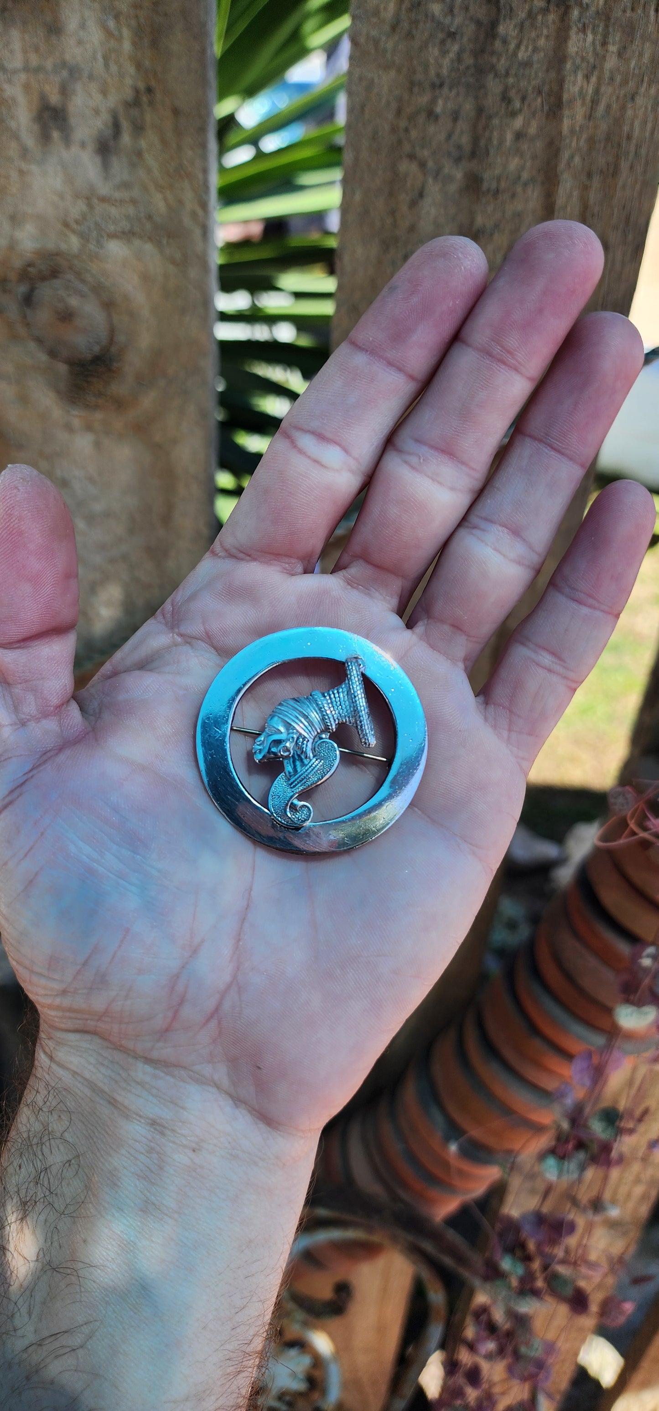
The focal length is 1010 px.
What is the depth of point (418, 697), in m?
0.204
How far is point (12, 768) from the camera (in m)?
0.185
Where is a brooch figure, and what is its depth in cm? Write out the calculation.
Location: (311, 741)
Opposite edges: (270, 811), (360, 658)
Span in the image = sqrt((360 - 270)^2 + (811 - 658)^2) = 178 px
Real span: about 3.5 cm
Distance from the camera = focal length * real span / span in the image = 1010 * 3.5 / 178 = 19.9 cm
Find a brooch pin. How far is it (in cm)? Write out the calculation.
Location: (312, 741)
Opposite edges: (222, 811), (400, 671)
Span in the image = sqrt((400 - 222)^2 + (811 - 671)^2) = 226 px
Real span: about 4.4 cm
Distance from the camera = focal length * real span / span in the image = 1010 * 4.4 / 226 = 19.7 cm
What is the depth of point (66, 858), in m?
0.182
